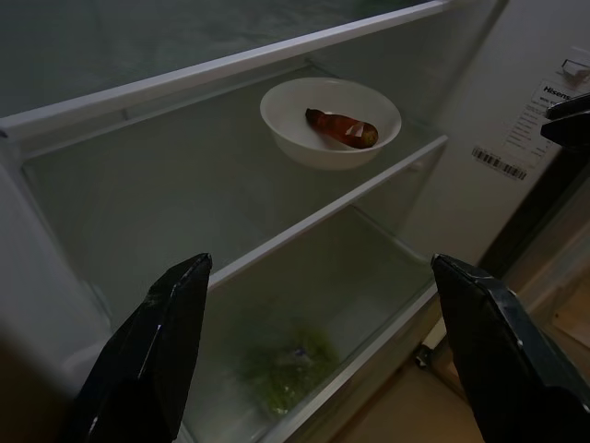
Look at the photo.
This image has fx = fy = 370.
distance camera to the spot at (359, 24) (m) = 0.326
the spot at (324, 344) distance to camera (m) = 0.522
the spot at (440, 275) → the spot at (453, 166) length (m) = 0.455
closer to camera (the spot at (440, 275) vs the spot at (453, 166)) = spot at (440, 275)
